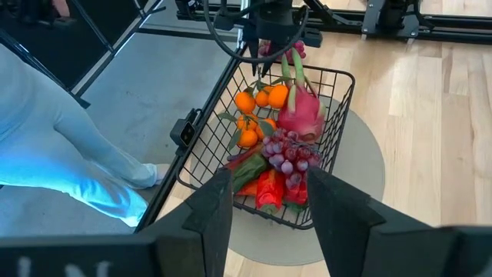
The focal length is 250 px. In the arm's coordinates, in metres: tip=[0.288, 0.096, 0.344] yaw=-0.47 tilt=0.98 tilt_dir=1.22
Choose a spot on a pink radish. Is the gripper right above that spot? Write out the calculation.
Pink radish: pixel (302, 115)
Going straight down, the gripper lands at: (291, 275)
Error right in the picture ~ 0.047 m
Error up in the picture ~ 0.237 m
Picture right, in the arm's axes = (cos(yaw), sin(yaw)) = (cos(-0.47), sin(-0.47)) = (0.892, -0.453)
Picture up, in the arm's axes = (-sin(yaw), cos(yaw)) = (0.453, 0.892)
Move = error right * picture right + error up * picture up = 0.047 * (0.892, -0.453) + 0.237 * (0.453, 0.892) = (0.149, 0.190) m
Goal = tip + move = (0.288, 0.096) + (0.149, 0.190) = (0.437, 0.286) m
Distance to move = sqrt(0.149**2 + 0.190**2) = 0.241 m
Lined up (within 0.02 m)? 0.241 >= 0.02, so no
